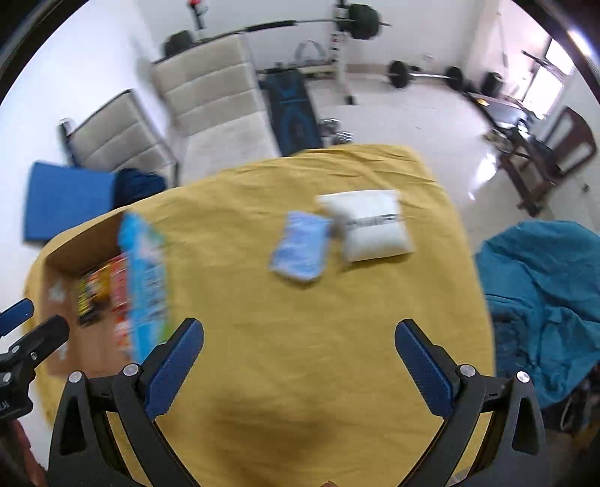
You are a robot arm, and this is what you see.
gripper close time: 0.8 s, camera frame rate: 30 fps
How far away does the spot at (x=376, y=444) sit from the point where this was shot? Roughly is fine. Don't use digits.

Twenty-four centimetres

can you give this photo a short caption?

a robot gripper hovers over a yellow-covered table with two small packs and an open box on it.

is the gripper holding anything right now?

no, its jaws are open and there's nothing between them but the cloth below.

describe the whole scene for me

a table covered in a mustard yellow cloth holds a blue pack, a white pack and an open cardboard box with colorful packages in it. behind it are pale cushioned chairs, barbells and a dark wooden chair on a shiny light floor. blue fabric is bunched up on the right, and black gripper jaws with blue pads reach in from the bottom.

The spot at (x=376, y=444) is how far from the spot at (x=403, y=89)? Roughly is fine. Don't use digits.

Two hundred forty-five centimetres

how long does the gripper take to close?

0.8 s

